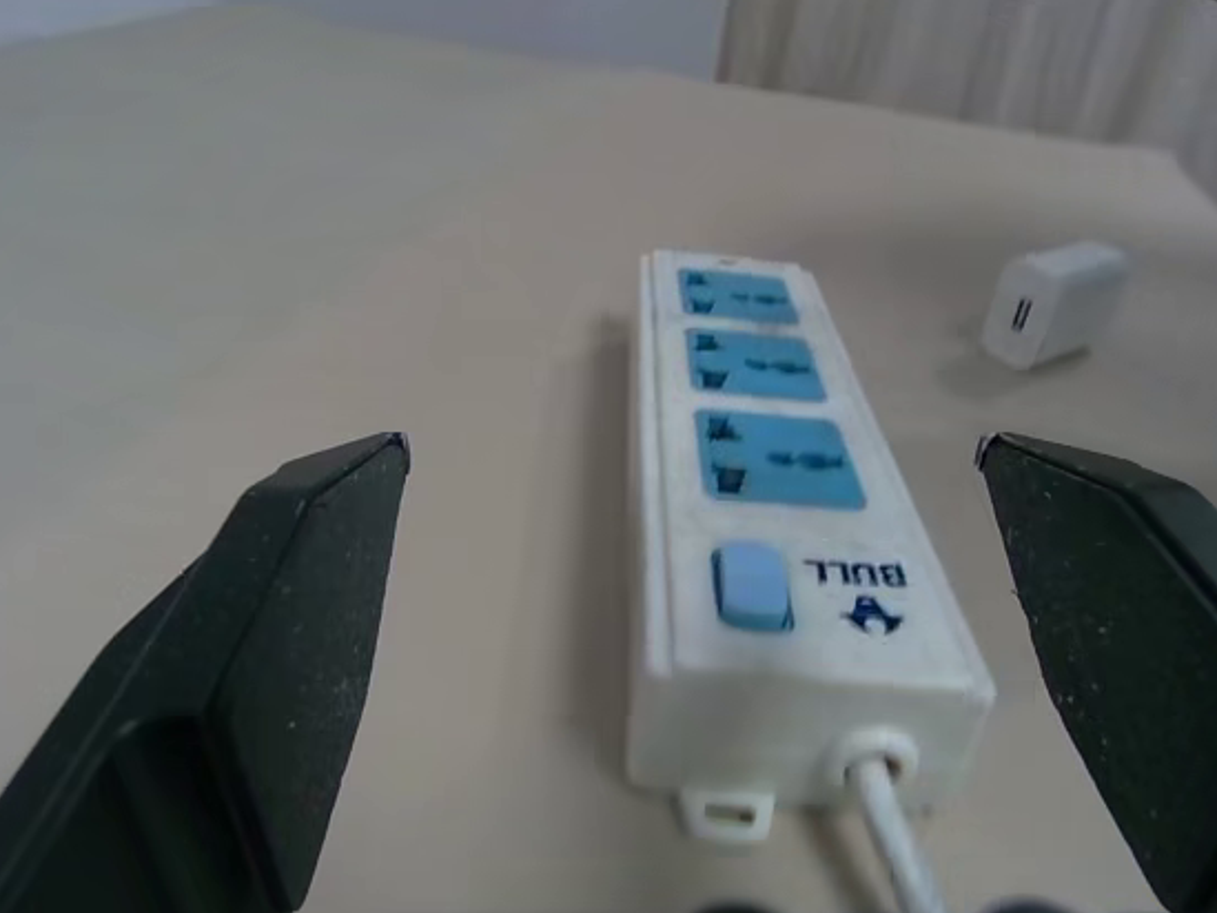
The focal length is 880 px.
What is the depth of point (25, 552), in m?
0.190
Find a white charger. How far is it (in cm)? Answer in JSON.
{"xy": [1051, 300], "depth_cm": 28.9}
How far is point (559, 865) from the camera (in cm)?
14.1
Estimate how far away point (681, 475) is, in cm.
18.2
